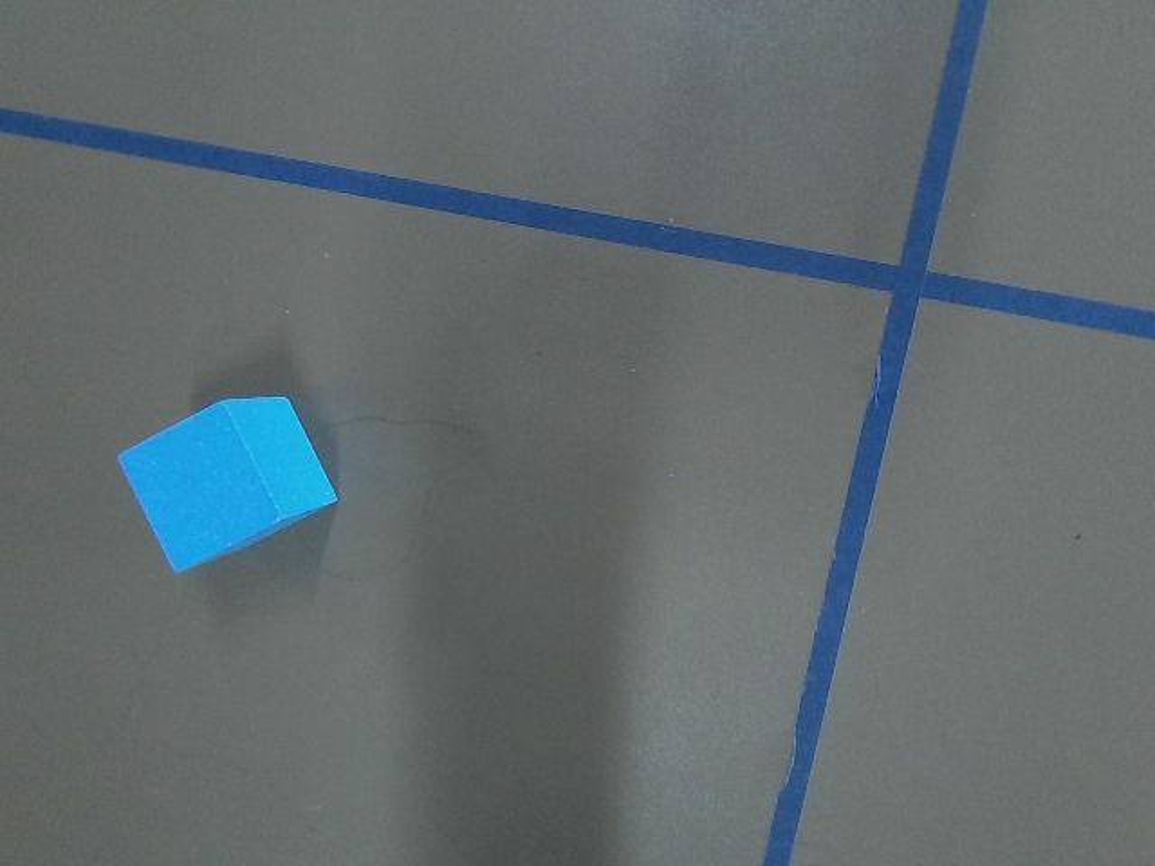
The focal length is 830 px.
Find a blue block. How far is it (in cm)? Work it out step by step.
Location: (235, 473)
Edges: (148, 517), (306, 436)
Size in pixels = √((306 − 148)² + (517 − 436)²) = 178 px
True size ≈ 6.6 cm
Distance = focal length × true size / size in pixels = 830 × 6.6 / 178 = 30.8 cm
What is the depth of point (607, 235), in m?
0.335
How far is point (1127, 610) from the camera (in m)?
0.321
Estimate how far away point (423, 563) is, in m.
0.352
